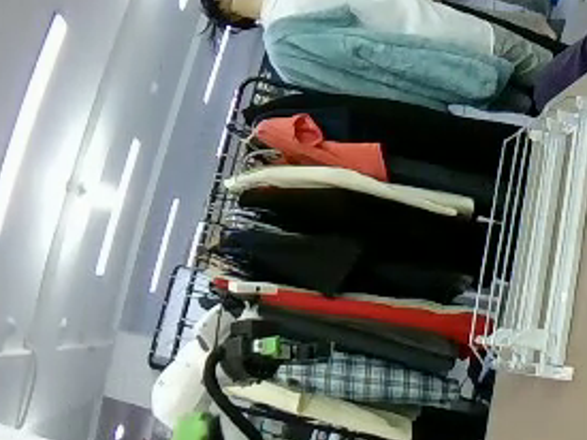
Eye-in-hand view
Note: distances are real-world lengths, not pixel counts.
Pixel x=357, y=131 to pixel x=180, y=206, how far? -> approx 3.64 m
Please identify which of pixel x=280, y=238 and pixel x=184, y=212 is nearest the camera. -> It looks like pixel x=280, y=238 is nearer.
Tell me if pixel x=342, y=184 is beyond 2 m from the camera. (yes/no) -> no
